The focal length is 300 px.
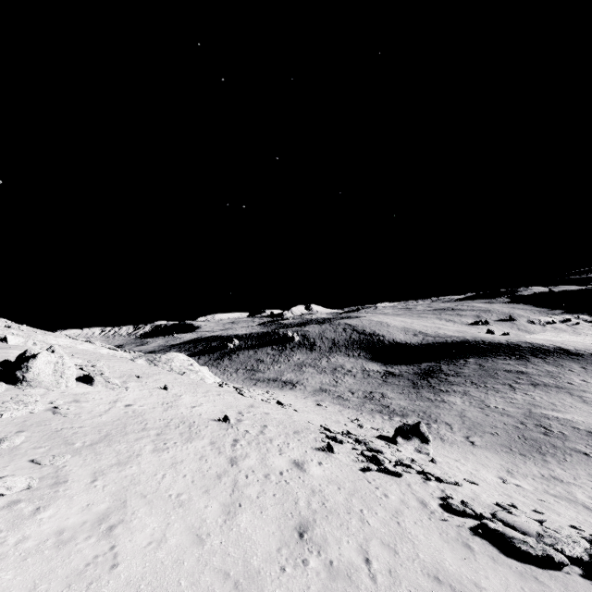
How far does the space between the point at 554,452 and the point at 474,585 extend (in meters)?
24.0

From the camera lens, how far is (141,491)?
34.0ft

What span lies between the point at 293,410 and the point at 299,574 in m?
23.3

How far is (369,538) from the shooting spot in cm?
985

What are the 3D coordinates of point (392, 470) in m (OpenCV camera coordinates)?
(5.10, 9.20, 15.62)

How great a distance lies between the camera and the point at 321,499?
38.7 feet

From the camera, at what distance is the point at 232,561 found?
320 inches

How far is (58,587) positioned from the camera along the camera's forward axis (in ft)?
21.3

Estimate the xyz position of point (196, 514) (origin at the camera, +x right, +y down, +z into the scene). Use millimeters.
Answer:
(-3262, 7177, 9711)

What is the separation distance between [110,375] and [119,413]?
31.1 ft

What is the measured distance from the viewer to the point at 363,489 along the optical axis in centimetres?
1316

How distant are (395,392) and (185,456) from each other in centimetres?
4491

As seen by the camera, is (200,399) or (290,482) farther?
(200,399)

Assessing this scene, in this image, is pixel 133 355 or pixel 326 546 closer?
pixel 326 546

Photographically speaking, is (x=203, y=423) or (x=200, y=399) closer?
(x=203, y=423)

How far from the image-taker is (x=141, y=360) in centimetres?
3381

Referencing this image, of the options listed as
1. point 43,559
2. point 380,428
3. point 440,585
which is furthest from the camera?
point 380,428

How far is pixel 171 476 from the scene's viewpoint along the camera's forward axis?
459 inches

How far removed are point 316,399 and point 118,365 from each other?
31.4m

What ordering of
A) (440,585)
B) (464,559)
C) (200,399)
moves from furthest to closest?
1. (200,399)
2. (464,559)
3. (440,585)

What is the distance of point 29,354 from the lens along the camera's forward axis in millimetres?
18000

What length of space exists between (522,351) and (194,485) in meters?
73.6

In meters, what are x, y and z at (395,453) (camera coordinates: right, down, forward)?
(6.88, 10.91, 20.48)
